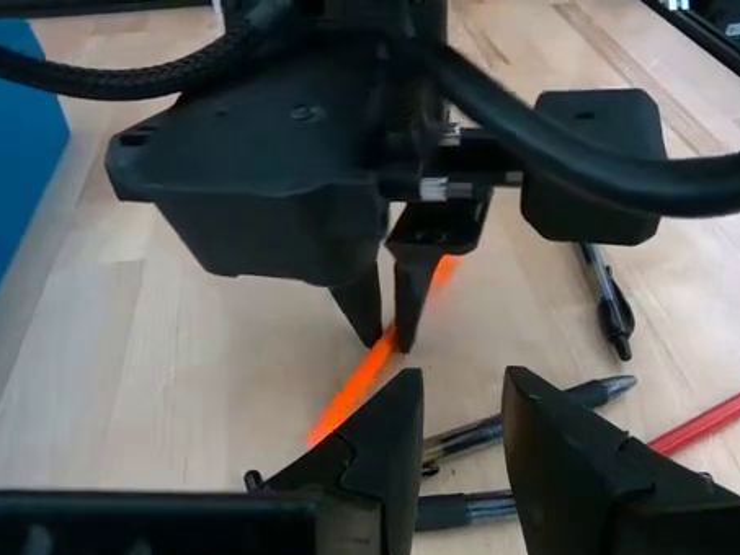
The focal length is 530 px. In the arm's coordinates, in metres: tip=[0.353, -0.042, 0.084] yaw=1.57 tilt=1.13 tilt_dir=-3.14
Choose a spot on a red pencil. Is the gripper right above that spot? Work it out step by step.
Red pencil: pixel (729, 410)
Going straight down, the gripper lands at: (451, 550)
Gap right in the picture ≈ 0.112 m
Gap up in the picture ≈ 0.050 m
Picture right, in the arm's axes = (cos(yaw), sin(yaw)) = (cos(1.57), sin(1.57)) = (0.001, 1.000)
Picture up, in the arm's axes = (-sin(yaw), cos(yaw)) = (-1.000, 0.001)
Move = gap right × picture right + gap up × picture up = 0.112 × (0.001, 1.000) + 0.050 × (-1.000, 0.001) = (-0.050, 0.112) m
Target = tip + move = (0.353, -0.042) + (-0.050, 0.112) = (0.303, 0.070) m
Length of the move = √((-0.050)² + 0.112²) = 0.123 m
Lined up (within 0.02 m)? 0.123 ≥ 0.02, so no
